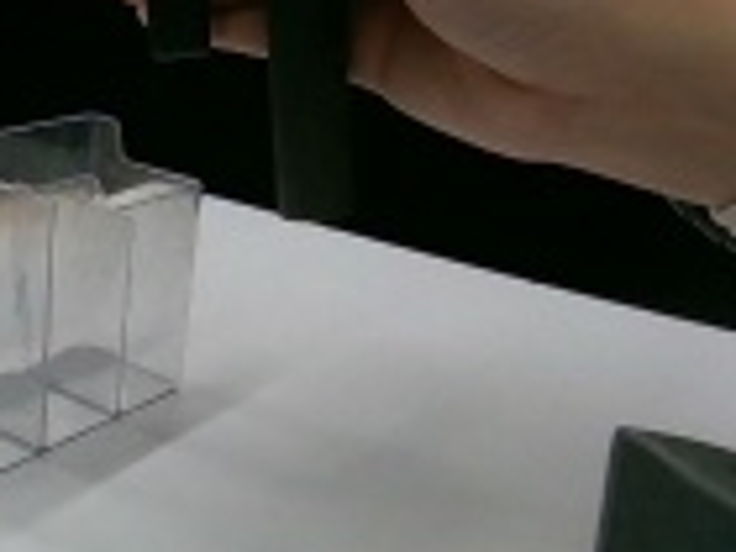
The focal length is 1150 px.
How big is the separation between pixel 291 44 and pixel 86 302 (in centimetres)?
11.2

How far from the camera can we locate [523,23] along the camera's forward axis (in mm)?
310

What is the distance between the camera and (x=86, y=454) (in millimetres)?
402

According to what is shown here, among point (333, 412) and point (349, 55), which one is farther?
point (333, 412)

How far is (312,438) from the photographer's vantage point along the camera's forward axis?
44.6cm

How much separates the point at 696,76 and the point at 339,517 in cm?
17.4

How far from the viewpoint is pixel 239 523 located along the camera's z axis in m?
0.378

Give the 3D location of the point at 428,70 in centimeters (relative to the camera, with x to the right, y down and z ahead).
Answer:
(1.5, -5.9, 35.5)

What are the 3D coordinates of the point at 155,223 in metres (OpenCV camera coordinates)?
(-0.076, -0.019, 0.410)

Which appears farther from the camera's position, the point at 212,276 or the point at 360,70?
the point at 212,276

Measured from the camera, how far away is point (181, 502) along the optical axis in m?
0.383

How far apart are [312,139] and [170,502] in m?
0.129

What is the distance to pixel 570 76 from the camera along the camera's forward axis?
321mm

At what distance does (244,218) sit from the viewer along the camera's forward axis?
2.314 feet

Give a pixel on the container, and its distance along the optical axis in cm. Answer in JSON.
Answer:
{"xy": [23, 302], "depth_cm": 36.1}

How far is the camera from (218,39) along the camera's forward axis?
1.216 feet

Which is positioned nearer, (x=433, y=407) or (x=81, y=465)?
(x=81, y=465)

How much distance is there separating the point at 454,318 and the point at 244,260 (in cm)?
11.7
